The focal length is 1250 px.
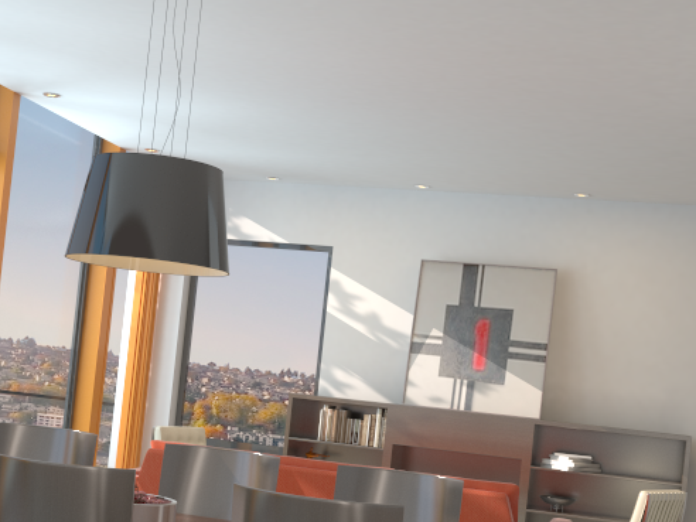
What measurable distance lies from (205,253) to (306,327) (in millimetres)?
7863

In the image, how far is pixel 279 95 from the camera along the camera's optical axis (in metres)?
8.43

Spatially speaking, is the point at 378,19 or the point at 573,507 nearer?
the point at 378,19

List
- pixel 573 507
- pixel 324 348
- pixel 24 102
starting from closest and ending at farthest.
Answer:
pixel 24 102 < pixel 573 507 < pixel 324 348

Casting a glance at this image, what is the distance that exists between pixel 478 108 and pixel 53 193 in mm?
3763

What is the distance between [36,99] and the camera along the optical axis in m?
9.26

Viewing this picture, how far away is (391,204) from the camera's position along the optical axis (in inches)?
465

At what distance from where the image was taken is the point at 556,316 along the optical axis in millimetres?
11356

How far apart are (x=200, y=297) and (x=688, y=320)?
14.8ft

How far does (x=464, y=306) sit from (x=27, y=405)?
396 centimetres

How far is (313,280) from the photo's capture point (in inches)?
471

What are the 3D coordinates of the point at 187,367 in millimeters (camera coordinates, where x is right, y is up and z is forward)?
(-1568, -1034, 12145)

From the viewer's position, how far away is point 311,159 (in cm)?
1066

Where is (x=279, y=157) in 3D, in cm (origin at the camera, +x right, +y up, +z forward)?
(-59, 87, 1074)

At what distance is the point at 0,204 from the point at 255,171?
313cm

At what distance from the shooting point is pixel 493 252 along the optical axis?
1155 cm

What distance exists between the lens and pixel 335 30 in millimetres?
6804

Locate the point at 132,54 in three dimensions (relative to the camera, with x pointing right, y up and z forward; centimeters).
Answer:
(-132, 126, 768)

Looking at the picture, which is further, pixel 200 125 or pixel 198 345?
pixel 198 345

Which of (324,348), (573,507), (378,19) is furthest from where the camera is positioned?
(324,348)

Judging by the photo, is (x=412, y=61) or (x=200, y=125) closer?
(x=412, y=61)

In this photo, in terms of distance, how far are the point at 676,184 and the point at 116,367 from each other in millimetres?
5110

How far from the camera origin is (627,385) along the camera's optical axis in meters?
11.1
